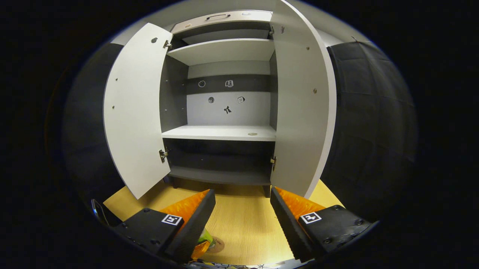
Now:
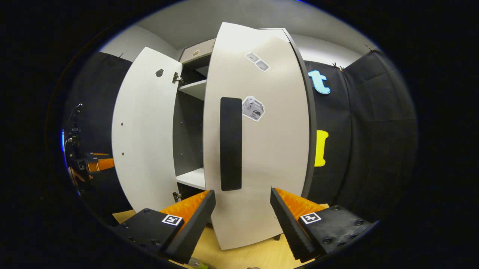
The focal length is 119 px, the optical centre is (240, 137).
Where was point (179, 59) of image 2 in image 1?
[171, 30]
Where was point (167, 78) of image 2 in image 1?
[159, 44]
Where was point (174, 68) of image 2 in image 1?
[166, 37]
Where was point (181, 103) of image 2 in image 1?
[167, 64]
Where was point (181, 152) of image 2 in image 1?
[165, 109]
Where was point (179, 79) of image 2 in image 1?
[168, 45]
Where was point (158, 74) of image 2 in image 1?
[152, 41]
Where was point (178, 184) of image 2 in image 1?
[163, 139]
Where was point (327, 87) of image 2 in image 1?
hidden
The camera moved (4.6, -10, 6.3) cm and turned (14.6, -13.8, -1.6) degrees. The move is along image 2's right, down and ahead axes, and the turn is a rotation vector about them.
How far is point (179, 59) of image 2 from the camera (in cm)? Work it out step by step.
Match in image 1: (171, 30)
Lens distortion: too large to triangulate
Depth by eye ≈ 41.6 cm
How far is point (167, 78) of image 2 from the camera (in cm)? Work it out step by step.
Match in image 1: (159, 44)
Lens distortion: too large to triangulate
Depth by eye ≈ 36.4 cm
